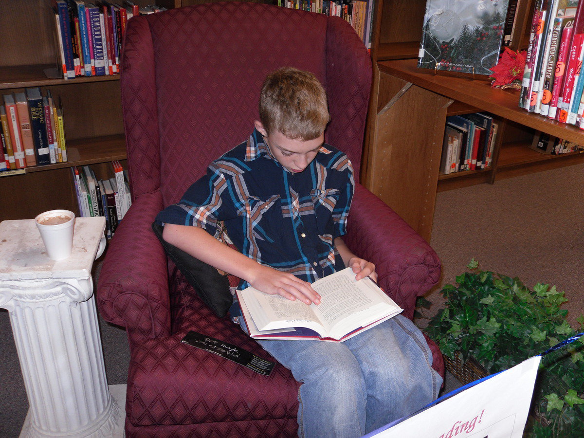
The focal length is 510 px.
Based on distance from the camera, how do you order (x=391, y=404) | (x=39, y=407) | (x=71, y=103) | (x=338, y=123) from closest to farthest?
(x=391, y=404) → (x=39, y=407) → (x=338, y=123) → (x=71, y=103)

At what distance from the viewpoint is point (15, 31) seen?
2.07 meters

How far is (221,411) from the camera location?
3.74ft

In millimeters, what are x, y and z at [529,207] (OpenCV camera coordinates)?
(1353, -65, 2922)

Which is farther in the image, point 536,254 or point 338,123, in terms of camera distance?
point 536,254

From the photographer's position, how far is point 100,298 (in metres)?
1.15

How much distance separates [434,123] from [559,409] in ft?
4.18

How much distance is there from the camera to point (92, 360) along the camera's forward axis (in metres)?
1.37

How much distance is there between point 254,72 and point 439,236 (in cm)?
142

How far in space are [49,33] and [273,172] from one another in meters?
1.39

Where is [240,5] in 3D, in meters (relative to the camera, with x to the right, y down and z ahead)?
(-0.17, -0.69, 1.66)

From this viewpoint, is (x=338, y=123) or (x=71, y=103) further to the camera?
(x=71, y=103)

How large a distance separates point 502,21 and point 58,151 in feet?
5.64

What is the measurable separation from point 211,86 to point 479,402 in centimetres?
134

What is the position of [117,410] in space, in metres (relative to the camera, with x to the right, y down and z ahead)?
(-0.51, 0.57, 1.51)

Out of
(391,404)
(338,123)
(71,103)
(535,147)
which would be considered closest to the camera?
(391,404)

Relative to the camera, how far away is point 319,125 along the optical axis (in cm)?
122

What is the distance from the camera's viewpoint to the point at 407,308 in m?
1.35

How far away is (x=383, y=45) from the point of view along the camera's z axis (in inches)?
105

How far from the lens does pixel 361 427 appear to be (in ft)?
3.64

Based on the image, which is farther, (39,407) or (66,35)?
(66,35)

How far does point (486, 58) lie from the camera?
160 centimetres

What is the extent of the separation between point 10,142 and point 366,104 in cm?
138
